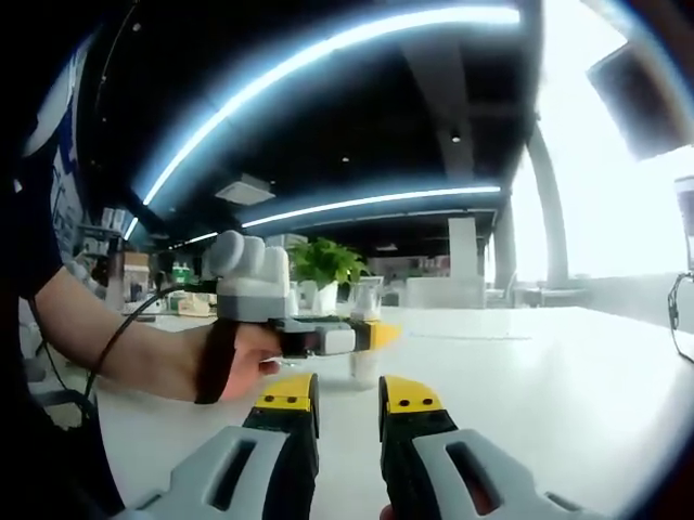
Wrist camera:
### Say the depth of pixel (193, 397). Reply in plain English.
Looks like 13.8 cm.

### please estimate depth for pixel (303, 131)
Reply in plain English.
Around 241.6 cm.

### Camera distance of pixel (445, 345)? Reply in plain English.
Around 41.6 cm.

